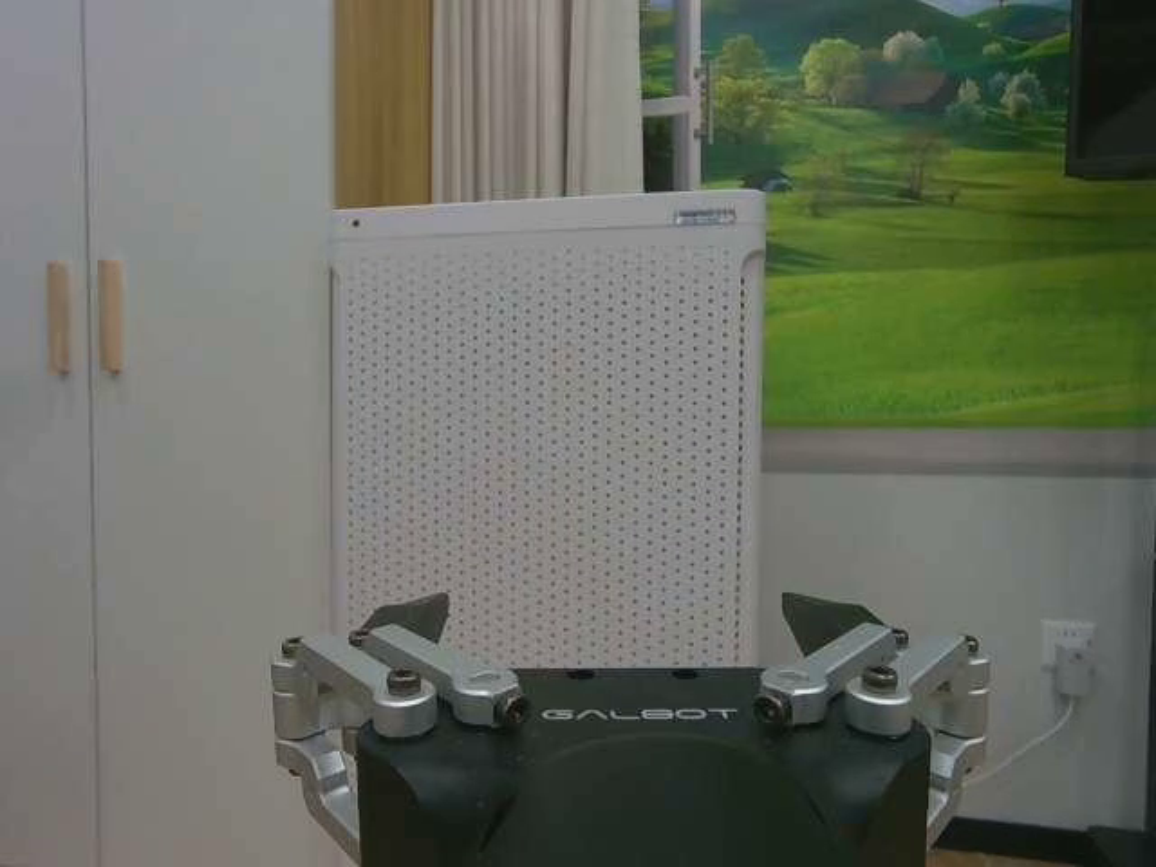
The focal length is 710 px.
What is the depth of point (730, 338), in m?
0.831
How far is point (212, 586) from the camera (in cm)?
102.1
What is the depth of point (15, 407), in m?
1.067
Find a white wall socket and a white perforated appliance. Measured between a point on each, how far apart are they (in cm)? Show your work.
White wall socket: pixel (1061, 633), depth: about 124.9 cm
White perforated appliance: pixel (548, 362), depth: about 86.9 cm
Offset across the image: about 99.4 cm
Depth offset = 124.9 - 86.9 = 38.0 cm
Straight-line distance = sqrt(offset across the image^2 + depth offset^2) = sqrt(99.4^2 + 38.0^2) = 106.4 cm
